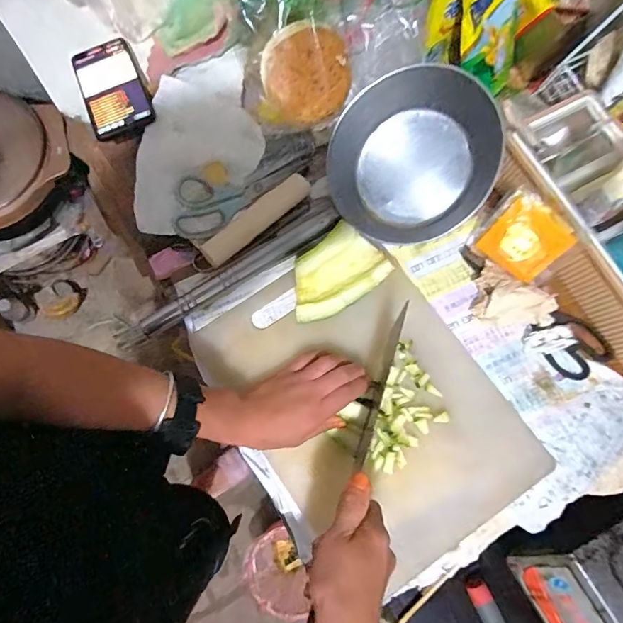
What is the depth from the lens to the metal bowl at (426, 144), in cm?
47.5
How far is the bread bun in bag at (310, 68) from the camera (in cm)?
47.4
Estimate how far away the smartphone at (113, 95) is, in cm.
49.8
